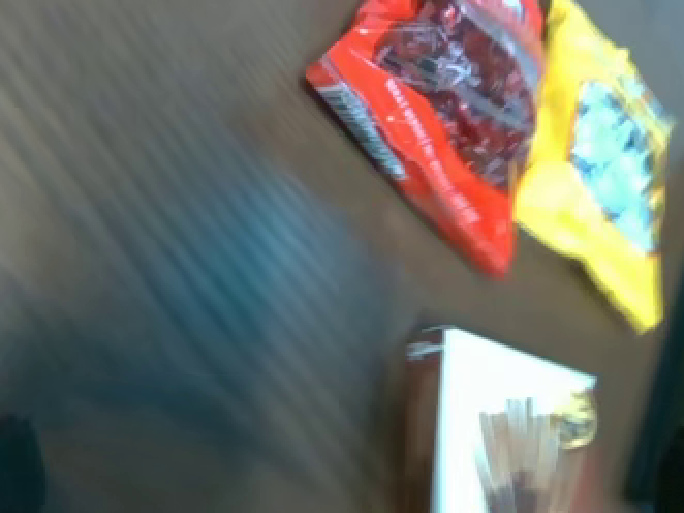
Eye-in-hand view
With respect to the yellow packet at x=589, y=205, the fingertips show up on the left side of the frame.
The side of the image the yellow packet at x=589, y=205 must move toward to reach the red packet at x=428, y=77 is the left.
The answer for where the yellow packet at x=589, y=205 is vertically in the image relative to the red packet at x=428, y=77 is down.
